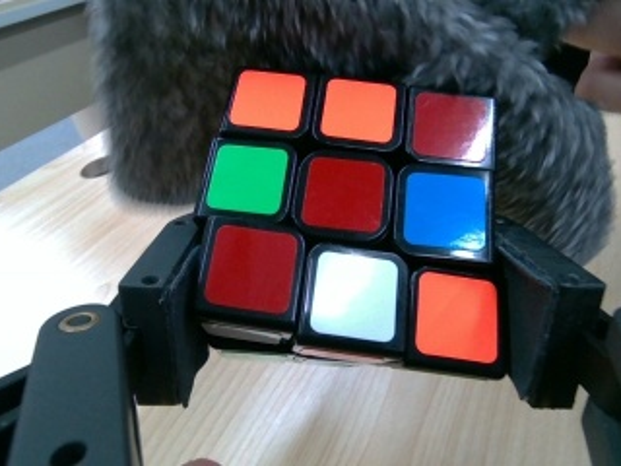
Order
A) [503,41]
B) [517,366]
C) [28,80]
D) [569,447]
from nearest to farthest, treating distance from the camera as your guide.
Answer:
[517,366]
[503,41]
[569,447]
[28,80]

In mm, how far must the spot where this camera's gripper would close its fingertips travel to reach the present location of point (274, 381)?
134

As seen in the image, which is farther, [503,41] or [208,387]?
[208,387]

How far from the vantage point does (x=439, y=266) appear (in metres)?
0.087

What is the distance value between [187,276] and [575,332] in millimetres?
70

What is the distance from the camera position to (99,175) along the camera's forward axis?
0.438m

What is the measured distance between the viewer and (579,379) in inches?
2.97

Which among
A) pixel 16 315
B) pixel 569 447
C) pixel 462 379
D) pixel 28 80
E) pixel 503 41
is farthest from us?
pixel 28 80

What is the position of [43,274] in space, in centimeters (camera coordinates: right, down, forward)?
(-20.7, 3.2, 31.6)

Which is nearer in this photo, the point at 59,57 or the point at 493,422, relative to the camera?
the point at 493,422

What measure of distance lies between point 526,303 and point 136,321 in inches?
2.76

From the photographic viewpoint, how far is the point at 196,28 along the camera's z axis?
117 millimetres

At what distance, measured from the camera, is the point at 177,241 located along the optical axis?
0.088m

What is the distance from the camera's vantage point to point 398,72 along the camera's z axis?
0.337ft

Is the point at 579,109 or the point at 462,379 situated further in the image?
the point at 462,379

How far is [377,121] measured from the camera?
94 millimetres

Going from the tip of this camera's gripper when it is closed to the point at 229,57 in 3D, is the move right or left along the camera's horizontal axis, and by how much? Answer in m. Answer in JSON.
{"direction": "left", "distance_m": 0.028}

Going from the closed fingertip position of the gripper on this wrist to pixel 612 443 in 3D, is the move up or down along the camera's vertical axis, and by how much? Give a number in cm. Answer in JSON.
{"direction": "down", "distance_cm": 2.5}

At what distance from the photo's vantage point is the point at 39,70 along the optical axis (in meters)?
1.420

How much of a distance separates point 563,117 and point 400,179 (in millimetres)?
65

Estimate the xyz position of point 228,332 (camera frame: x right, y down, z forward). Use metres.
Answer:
(-0.017, 0.020, 0.085)

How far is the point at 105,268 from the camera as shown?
1.026 feet

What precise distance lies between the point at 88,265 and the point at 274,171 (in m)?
0.285

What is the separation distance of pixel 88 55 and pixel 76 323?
72.15 inches

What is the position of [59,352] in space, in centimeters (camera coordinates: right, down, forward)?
(-3.8, 1.8, 6.1)

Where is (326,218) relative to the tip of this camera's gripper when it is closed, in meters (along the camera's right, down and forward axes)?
(-0.002, -0.009, -0.025)

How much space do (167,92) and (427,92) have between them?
77mm
